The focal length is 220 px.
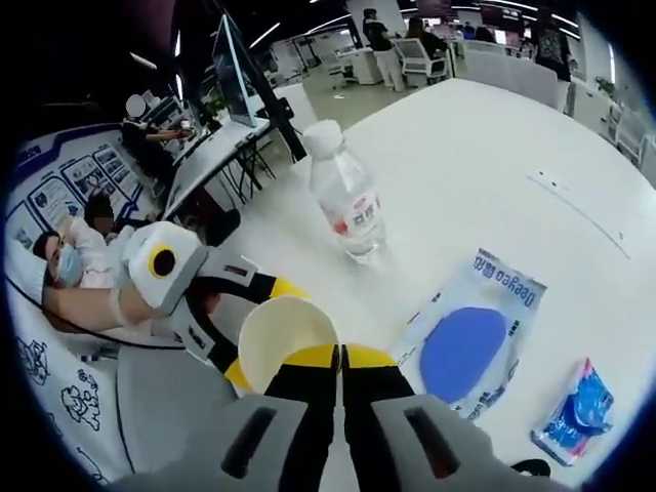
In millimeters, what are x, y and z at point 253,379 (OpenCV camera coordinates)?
(-57, 89, 118)

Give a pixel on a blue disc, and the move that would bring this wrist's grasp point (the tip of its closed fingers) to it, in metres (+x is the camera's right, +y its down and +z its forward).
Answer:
(473,338), offset (0.123, 0.034, 0.043)

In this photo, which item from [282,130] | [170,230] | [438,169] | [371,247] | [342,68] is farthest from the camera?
[342,68]

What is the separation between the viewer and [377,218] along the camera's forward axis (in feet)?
0.724

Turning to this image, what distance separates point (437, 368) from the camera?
0.553 ft

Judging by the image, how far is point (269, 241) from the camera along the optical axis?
0.359 meters

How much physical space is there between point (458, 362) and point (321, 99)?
4301mm

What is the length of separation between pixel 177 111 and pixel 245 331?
5002 millimetres

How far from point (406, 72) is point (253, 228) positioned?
119.90 inches

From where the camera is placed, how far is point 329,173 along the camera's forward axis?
173mm

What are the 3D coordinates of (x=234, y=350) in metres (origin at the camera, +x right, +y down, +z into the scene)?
(-0.080, 0.078, 0.140)

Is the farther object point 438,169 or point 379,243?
point 438,169

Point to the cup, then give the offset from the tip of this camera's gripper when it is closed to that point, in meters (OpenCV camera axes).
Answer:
(279, 334), offset (-0.052, 0.004, 0.010)

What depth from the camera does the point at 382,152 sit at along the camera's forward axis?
0.404 meters

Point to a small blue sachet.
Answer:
(579, 410)

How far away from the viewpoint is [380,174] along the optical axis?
1.198 feet

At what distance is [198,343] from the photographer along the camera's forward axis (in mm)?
136

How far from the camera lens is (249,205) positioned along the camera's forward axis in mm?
450

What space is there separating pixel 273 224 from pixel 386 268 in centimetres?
22.5

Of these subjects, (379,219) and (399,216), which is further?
(399,216)

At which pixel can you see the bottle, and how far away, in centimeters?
(349, 210), 19.3 centimeters
